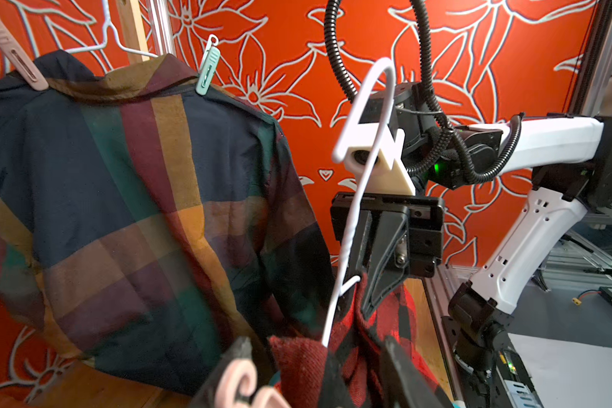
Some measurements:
**Question:** Distance from the end of the fingers to the plaid shirt seen at (130, 213), please. Tell me briefly.
**Answer:** About 0.327 meters.

**Question:** Quick one: fingertip distance to the mint green clothespin seen at (211, 53)? Tell me briefly.
**Answer:** roughly 0.355 meters

**Question:** how much left or right till im lined up with the pink clothespin seen at (12, 50)
Tell me briefly.
**Answer:** 0.278 meters left or so.

**Question:** how far ahead along the gripper direction is the pink clothespin seen at (12, 50)
Tell me briefly.
**Answer:** About 0.205 meters, forward only.

**Question:** How far is the pink clothespin seen at (12, 50) from the tool's pointing line, up or down, in the wrist camera image? Tell me briefly.
**Answer:** 0.097 meters up relative to the gripper axis.

